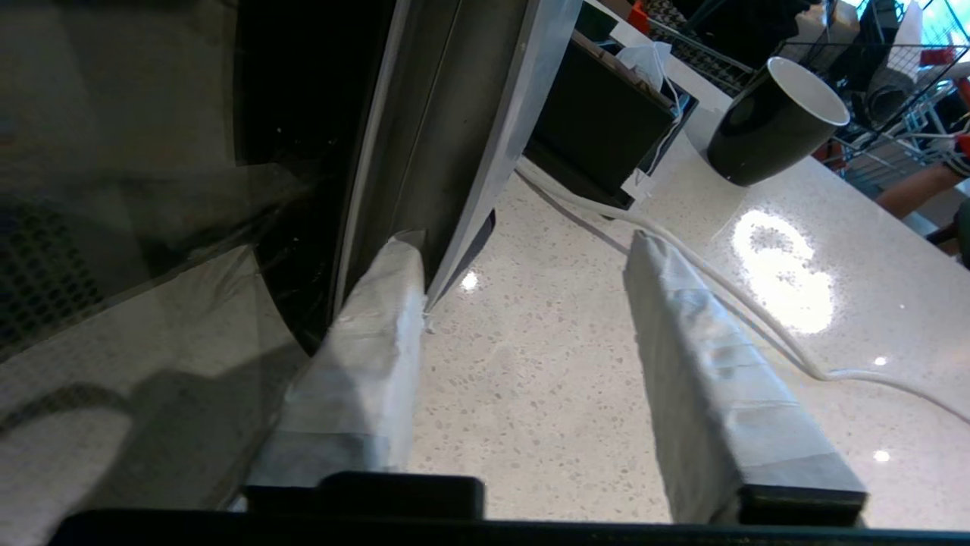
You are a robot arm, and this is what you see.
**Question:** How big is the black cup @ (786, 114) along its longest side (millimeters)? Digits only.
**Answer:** 132

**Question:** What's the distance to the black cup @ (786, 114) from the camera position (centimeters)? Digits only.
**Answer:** 43.9

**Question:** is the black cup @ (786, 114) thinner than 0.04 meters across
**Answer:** no

